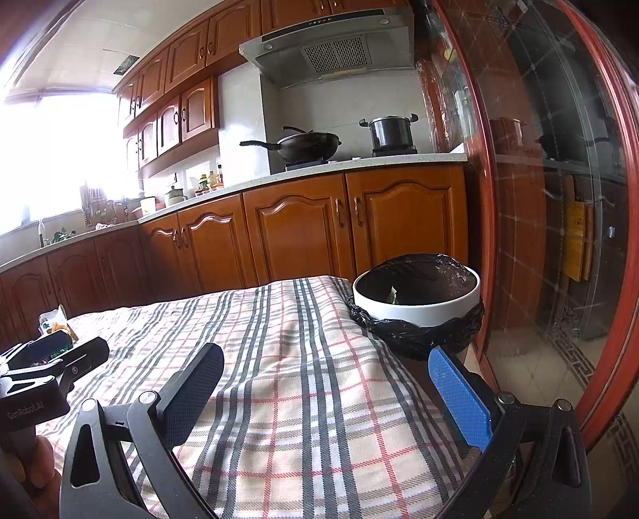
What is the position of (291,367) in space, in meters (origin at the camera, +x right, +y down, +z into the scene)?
(-0.033, 0.094, 0.231)

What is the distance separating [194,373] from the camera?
0.268ft

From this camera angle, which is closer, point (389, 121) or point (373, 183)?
point (373, 183)

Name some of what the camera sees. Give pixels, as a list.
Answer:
- packet (52, 321)

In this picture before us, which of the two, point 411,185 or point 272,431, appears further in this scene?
point 411,185

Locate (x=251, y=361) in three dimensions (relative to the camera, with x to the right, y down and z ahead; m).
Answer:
(-0.081, 0.099, 0.254)

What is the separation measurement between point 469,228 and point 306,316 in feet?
2.73

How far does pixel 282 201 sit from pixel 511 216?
820mm

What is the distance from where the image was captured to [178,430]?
6.2 centimetres

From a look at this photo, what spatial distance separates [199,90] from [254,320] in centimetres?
164.9

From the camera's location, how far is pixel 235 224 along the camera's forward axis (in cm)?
104.2

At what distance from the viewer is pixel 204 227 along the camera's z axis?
1.09 meters

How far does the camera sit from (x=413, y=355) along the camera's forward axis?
28.9cm

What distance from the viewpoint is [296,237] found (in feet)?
3.23

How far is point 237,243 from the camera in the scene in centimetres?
107.1

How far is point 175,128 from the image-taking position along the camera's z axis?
1247mm

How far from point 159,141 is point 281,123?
94.1 centimetres

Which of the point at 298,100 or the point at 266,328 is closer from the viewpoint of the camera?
the point at 266,328
